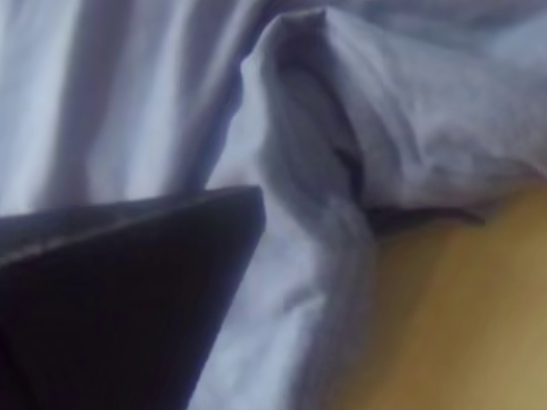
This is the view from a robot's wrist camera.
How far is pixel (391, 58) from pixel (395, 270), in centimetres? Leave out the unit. 9
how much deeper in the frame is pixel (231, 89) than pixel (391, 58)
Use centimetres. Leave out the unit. 3
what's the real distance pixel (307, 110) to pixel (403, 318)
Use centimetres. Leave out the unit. 9
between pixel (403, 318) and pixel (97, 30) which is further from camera pixel (97, 30)
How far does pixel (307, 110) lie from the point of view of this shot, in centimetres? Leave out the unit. 19
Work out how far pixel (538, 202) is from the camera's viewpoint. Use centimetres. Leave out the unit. 20
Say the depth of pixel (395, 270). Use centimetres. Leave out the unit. 22
